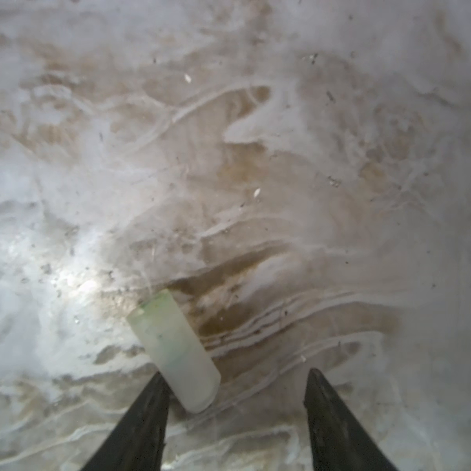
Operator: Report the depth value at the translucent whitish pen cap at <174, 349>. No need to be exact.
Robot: Somewhere near 9 cm.
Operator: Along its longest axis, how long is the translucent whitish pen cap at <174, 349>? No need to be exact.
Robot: 4 cm.
